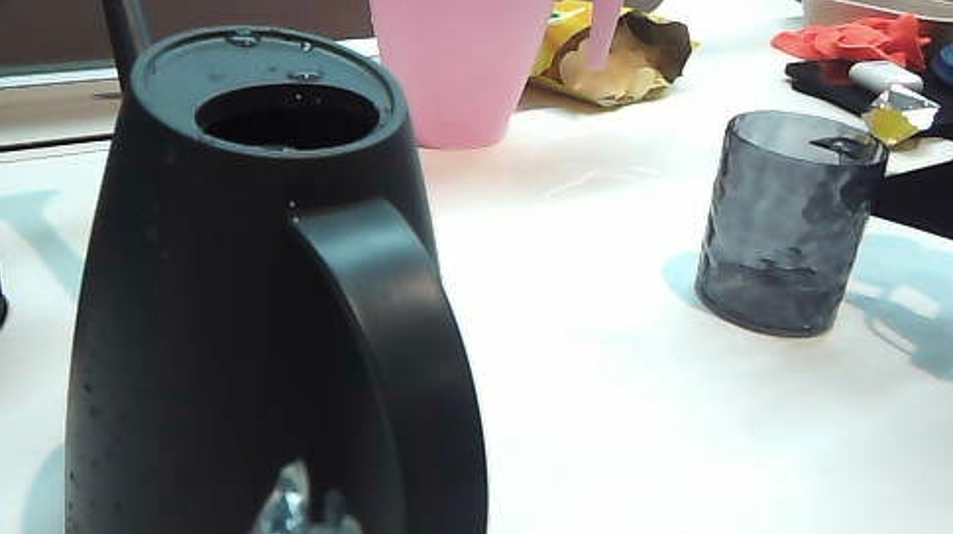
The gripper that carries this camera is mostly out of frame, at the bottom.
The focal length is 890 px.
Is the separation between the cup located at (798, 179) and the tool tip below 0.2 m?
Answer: No
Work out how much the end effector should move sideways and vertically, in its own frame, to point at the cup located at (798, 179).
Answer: Right by 0.203 m, down by 0.135 m
